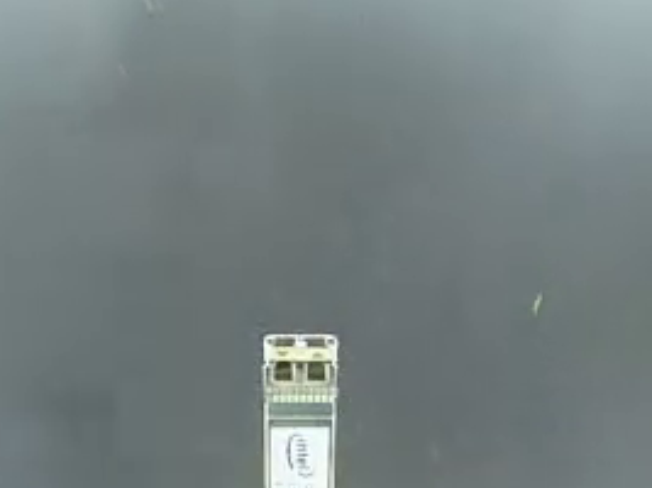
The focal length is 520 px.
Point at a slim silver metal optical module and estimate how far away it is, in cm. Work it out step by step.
Location: (299, 359)
Edge pixels: (264, 467), (333, 467)
Apparent span = 333 − 264 = 69 px
Actual span ≈ 1.4 cm
Distance = focal length × actual span ÷ apparent span = 520 × 1.4 ÷ 69 = 10.6 cm
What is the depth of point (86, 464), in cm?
16.3
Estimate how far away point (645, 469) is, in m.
0.150
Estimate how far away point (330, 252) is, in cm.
17.9
